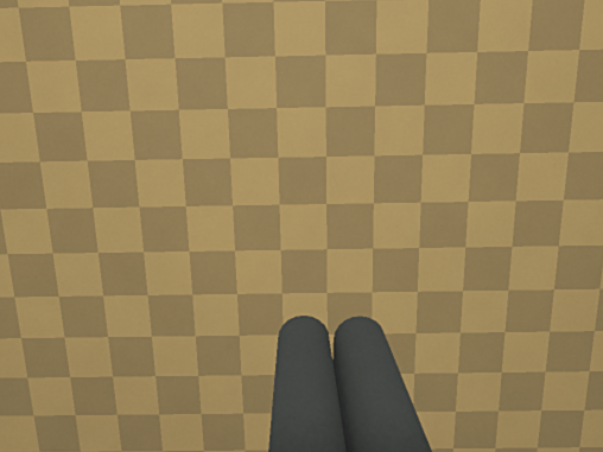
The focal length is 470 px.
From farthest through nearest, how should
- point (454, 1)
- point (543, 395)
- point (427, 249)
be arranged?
point (543, 395) > point (427, 249) > point (454, 1)

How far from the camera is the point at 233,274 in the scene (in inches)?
13.51

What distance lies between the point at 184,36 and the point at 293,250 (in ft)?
0.526

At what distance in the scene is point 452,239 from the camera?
33.6cm

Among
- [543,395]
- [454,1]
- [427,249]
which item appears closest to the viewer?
[454,1]

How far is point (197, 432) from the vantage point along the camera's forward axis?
37.2 centimetres

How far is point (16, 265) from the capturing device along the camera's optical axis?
1.126ft

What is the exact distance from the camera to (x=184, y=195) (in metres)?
0.331

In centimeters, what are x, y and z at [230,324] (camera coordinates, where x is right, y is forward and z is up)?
(-5.2, 35.2, -7.3)

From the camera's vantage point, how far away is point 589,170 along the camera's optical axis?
12.75 inches

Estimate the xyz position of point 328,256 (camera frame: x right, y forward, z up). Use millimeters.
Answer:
(19, 339, -22)

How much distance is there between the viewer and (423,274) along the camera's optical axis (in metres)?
0.342

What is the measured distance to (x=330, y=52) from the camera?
12.16 inches

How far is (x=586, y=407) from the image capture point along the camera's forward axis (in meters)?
0.364

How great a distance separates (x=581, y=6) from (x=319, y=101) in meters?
0.175

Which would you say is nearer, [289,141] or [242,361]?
[289,141]

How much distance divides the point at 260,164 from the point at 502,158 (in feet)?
0.541

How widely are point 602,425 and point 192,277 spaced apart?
13.13 inches

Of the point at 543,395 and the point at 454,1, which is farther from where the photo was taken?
the point at 543,395

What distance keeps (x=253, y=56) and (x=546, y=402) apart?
1.095 ft

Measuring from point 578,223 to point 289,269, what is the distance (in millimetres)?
206

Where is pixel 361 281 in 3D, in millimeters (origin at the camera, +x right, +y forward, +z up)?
(43, 343, -40)
